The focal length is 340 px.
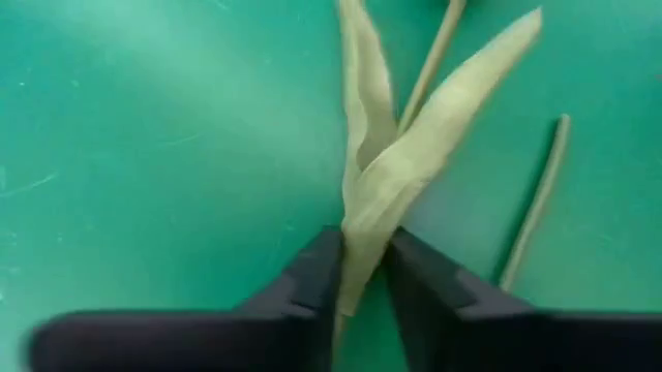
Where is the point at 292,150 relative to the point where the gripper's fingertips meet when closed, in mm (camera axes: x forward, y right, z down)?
(0, -23, -30)

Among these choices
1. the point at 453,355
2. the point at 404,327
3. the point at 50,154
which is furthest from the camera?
the point at 50,154

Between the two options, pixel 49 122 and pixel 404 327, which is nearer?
pixel 404 327

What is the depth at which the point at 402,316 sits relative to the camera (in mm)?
90

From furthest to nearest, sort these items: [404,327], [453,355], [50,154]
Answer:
1. [50,154]
2. [404,327]
3. [453,355]

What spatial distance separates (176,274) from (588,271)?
0.423 feet

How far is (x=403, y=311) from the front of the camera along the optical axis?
0.090m

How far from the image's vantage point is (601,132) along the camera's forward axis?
4.25 inches

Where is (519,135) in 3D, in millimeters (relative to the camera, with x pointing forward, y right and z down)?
(108, 61, -16)

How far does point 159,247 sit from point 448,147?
94 millimetres

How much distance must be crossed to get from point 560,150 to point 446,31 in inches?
2.05

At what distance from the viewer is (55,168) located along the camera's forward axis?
11.0 centimetres

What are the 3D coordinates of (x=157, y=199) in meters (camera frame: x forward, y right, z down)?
(0.109, -0.056, 0.005)

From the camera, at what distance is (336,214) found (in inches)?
4.20

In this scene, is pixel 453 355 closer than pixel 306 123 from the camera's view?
Yes

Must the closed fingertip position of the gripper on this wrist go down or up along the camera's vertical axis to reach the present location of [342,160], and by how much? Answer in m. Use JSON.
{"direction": "up", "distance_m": 0.027}

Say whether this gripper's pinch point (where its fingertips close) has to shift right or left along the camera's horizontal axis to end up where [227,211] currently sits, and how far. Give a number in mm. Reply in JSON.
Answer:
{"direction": "left", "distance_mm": 43}

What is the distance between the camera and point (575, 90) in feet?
0.359

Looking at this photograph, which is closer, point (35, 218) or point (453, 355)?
point (453, 355)

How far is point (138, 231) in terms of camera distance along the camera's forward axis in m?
0.108

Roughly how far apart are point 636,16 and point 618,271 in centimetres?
8.4

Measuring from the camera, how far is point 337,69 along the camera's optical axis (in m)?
0.112

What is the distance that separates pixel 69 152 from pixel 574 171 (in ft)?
0.541

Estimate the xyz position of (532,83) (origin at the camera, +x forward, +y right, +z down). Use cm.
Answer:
(11.0, 6.7, -3.4)

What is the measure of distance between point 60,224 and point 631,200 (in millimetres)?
183

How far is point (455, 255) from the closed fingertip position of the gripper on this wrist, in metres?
0.029

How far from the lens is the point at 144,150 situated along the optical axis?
0.110m
